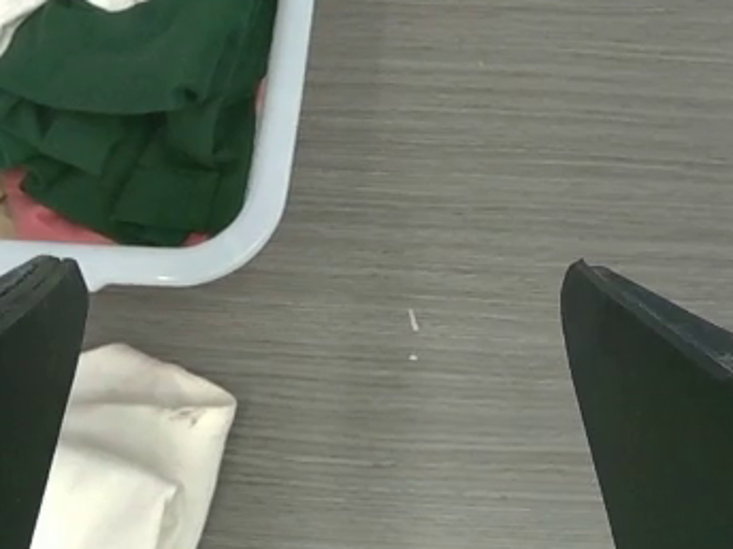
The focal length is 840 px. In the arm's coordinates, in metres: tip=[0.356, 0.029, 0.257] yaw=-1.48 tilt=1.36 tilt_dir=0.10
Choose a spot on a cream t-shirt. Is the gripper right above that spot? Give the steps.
Cream t-shirt: at (116, 516)
Spot straight below the gripper: (340, 472)
Offset right in the image ≈ -0.081 m
Offset up in the image ≈ -0.022 m
Image right, in the arm's axes = (cos(yaw), sin(yaw)) = (cos(-1.48), sin(-1.48)) = (0.091, -0.996)
Image up, in the arm's axes = (-sin(yaw), cos(yaw)) = (0.996, 0.091)
Move = offset right * image right + offset up * image up = -0.081 * (0.091, -0.996) + (-0.022) * (0.996, 0.091) = (-0.029, 0.079) m
Target = tip + move = (0.356, 0.029) + (-0.029, 0.079) = (0.327, 0.108) m
Length of the move = sqrt((-0.029)^2 + 0.079^2) = 0.084 m
Lined up (within 0.02 m)? 0.084 >= 0.02, so no
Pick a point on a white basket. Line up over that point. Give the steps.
White basket: at (282, 141)
Spot straight below the gripper: (340, 472)
Offset right in the image ≈ -0.020 m
Offset up in the image ≈ 0.105 m
Image right, in the arm's axes = (cos(yaw), sin(yaw)) = (cos(-1.48), sin(-1.48)) = (0.091, -0.996)
Image up, in the arm's axes = (-sin(yaw), cos(yaw)) = (0.996, 0.091)
Move = offset right * image right + offset up * image up = -0.020 * (0.091, -0.996) + 0.105 * (0.996, 0.091) = (0.103, 0.029) m
Target = tip + move = (0.356, 0.029) + (0.103, 0.029) = (0.459, 0.058) m
Length of the move = sqrt(0.103^2 + 0.029^2) = 0.107 m
Already lined up (within 0.02 m)? 0.107 >= 0.02, so no
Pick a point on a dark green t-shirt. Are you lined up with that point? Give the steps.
Dark green t-shirt: at (137, 79)
Spot straight below the gripper: (340, 472)
Offset right in the image ≈ -0.071 m
Offset up in the image ≈ 0.120 m
Image right, in the arm's axes = (cos(yaw), sin(yaw)) = (cos(-1.48), sin(-1.48)) = (0.091, -0.996)
Image up, in the arm's axes = (-sin(yaw), cos(yaw)) = (0.996, 0.091)
Move = offset right * image right + offset up * image up = -0.071 * (0.091, -0.996) + 0.120 * (0.996, 0.091) = (0.113, 0.082) m
Target = tip + move = (0.356, 0.029) + (0.113, 0.082) = (0.469, 0.111) m
Length of the move = sqrt(0.113^2 + 0.082^2) = 0.140 m
Lined up (within 0.02 m)? 0.140 >= 0.02, so no
